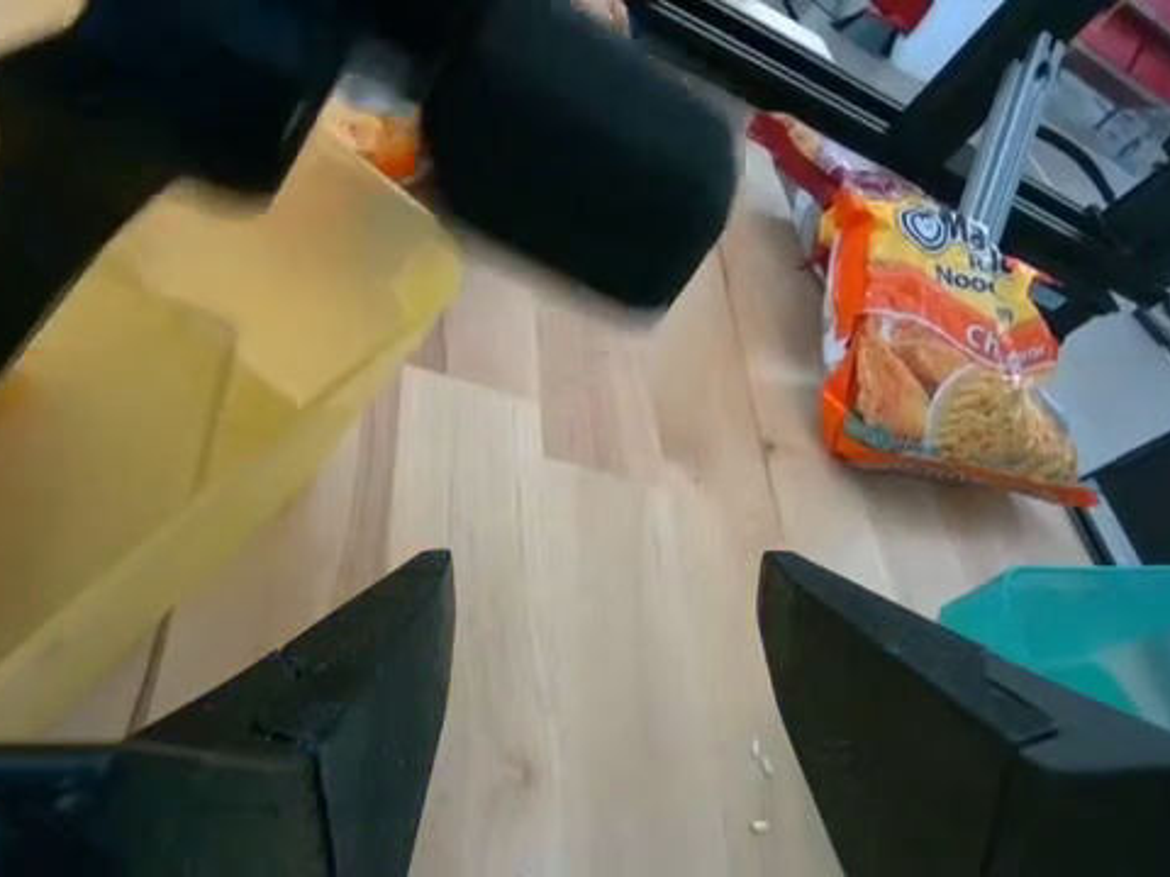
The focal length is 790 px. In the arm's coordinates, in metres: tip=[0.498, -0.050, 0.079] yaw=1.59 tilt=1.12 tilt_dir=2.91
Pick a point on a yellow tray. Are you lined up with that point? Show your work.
Yellow tray: at (242, 320)
Going straight down, the gripper lands at: (414, 762)
Error right in the image ≈ -0.060 m
Error up in the image ≈ 0.100 m
Image right, in the arm's axes = (cos(yaw), sin(yaw)) = (cos(1.59), sin(1.59)) = (-0.019, 1.000)
Image up, in the arm's axes = (-sin(yaw), cos(yaw)) = (-1.000, -0.019)
Move = error right × image right + error up × image up = -0.060 × (-0.019, 1.000) + 0.100 × (-1.000, -0.019) = (-0.099, -0.062) m
Target = tip + move = (0.498, -0.050) + (-0.099, -0.062) = (0.399, -0.112) m
Length of the move = √((-0.099)² + (-0.062)²) = 0.117 m
Lined up (within 0.02 m)? 0.117 ≥ 0.02, so no
